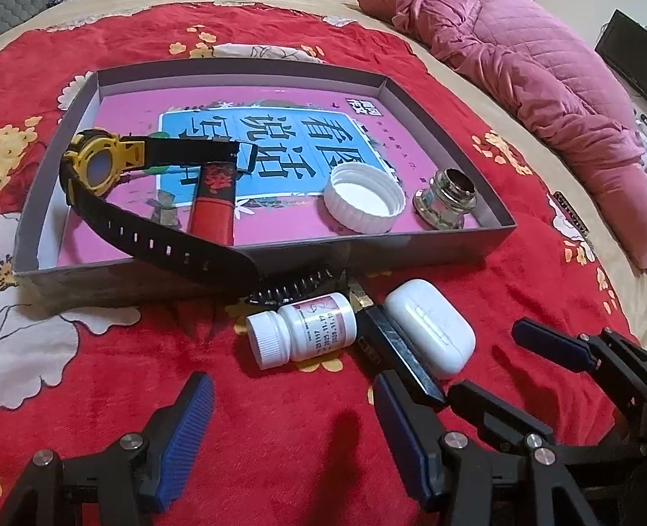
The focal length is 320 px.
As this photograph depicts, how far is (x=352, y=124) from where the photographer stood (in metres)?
0.276

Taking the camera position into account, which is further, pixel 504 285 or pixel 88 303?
pixel 504 285

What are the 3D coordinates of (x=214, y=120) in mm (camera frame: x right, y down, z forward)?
(-82, -114, 225)

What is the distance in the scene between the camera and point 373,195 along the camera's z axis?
0.205 metres

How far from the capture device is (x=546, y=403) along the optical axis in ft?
0.540

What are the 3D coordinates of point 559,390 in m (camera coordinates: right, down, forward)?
(0.173, 0.085, 0.173)

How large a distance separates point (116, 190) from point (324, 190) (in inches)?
5.18

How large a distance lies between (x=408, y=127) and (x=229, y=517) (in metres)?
0.334

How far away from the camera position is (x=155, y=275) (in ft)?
0.400

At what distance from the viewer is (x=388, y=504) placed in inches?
4.35

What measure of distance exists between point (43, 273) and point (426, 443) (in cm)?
15.0

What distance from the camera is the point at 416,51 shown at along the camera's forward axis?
65.8 centimetres

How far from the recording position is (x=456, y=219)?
21.2 centimetres

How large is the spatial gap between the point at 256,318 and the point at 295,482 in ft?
0.236

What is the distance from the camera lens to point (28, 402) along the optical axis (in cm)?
8.1

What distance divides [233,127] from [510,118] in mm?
662

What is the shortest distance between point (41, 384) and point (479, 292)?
26.2cm

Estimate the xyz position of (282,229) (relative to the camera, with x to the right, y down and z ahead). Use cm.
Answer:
(-2.3, -1.9, 17.9)

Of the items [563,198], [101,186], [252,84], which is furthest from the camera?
[563,198]

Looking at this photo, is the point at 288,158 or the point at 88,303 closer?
the point at 88,303

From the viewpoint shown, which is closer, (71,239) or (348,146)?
(71,239)

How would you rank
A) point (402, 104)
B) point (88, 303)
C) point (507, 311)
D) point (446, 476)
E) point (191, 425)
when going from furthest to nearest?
point (402, 104) > point (507, 311) > point (88, 303) > point (191, 425) > point (446, 476)

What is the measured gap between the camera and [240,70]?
0.261 metres
